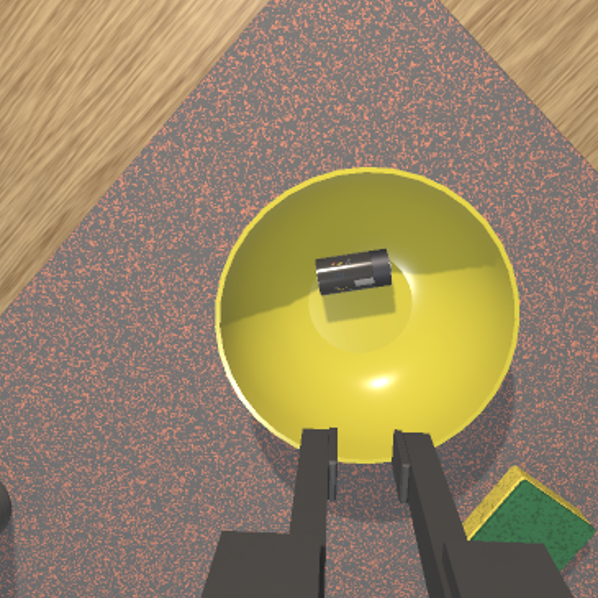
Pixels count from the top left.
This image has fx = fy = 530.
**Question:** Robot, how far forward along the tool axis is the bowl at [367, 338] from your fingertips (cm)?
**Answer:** 25.2

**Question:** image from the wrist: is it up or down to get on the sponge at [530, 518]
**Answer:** down

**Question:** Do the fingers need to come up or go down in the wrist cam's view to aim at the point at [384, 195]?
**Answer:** up

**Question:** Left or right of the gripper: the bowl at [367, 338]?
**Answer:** right

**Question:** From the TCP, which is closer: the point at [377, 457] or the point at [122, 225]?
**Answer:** point at [377, 457]

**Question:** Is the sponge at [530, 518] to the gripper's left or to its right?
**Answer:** right

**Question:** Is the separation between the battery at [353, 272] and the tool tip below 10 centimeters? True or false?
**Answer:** false

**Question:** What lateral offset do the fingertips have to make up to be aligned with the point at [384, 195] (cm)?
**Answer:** right by 2.4

